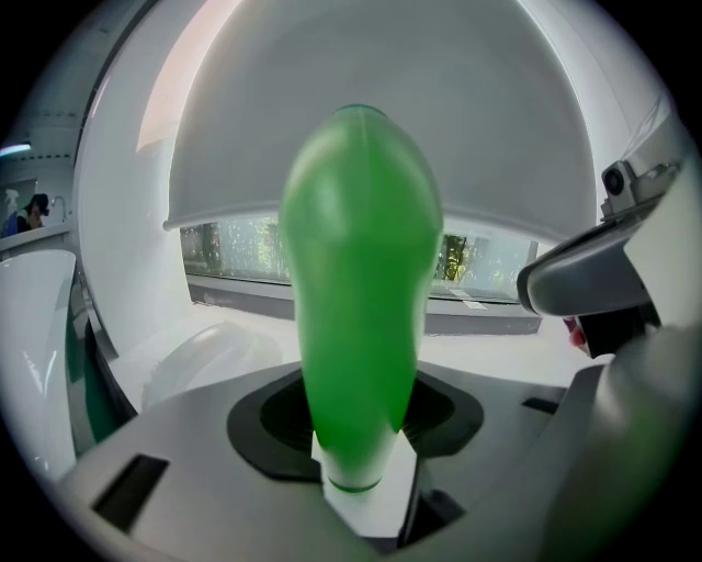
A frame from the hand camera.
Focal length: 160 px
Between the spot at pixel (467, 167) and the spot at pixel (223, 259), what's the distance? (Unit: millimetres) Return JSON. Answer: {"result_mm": 595}
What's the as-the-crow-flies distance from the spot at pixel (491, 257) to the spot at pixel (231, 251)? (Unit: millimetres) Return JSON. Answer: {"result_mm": 740}
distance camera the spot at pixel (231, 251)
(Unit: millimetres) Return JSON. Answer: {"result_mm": 423}
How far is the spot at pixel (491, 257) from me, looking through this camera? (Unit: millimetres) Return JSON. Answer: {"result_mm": 373}
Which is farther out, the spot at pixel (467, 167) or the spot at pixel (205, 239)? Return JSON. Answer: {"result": "spot at pixel (205, 239)"}
